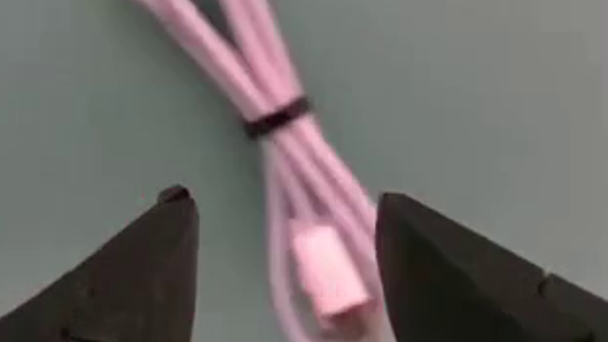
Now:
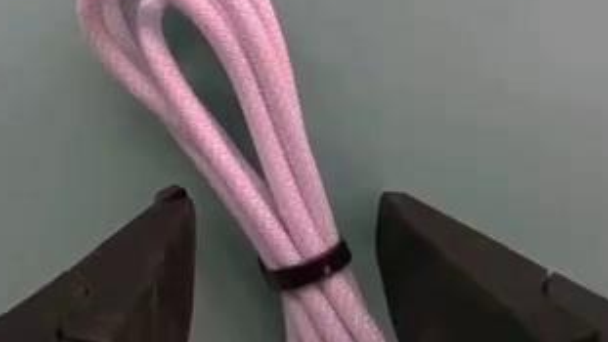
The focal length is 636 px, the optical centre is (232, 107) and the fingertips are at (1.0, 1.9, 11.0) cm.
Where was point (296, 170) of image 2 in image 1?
[267, 43]
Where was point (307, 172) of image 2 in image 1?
[274, 43]
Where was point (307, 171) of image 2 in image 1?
[274, 42]
